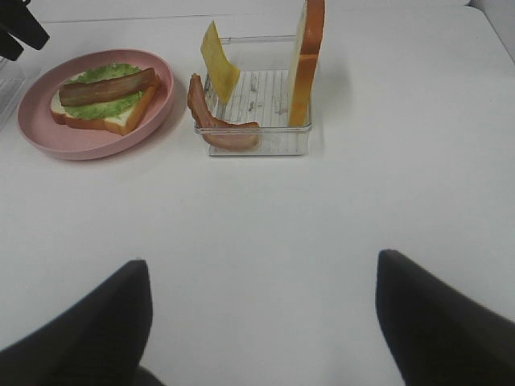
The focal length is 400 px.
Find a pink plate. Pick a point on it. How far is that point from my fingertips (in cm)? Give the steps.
Where the fingertips would meet: at (257, 283), depth ≈ 12.0 cm
Pink plate: at (61, 141), depth ≈ 50.6 cm
Ahead = object depth − fingertip depth = 50.6 − 12.0 = 38.6 cm
Right of the fingertips ≈ -24.4 cm
Down from the fingertips ≈ -7.8 cm
Total distance = √(ahead² + right² + down²) = √(38.6² + (-24.4)² + (-7.8)²) = 46.3 cm
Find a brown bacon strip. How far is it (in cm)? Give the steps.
Location: (74, 94)
Edges: (59, 97), (155, 79)
Span in pixels = √((155 − 59)² + (97 − 79)²) = 98 px
True span ≈ 12.1 cm
Depth = focal length × true span / span in pixels = 400 × 12.1 / 98 = 49.4 cm
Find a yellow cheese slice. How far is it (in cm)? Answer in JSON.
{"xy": [224, 74], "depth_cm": 54.3}
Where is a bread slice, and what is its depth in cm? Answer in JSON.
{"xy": [310, 28], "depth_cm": 41.2}
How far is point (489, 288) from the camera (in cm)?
35.6
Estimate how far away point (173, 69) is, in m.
0.596
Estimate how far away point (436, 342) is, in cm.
8.5
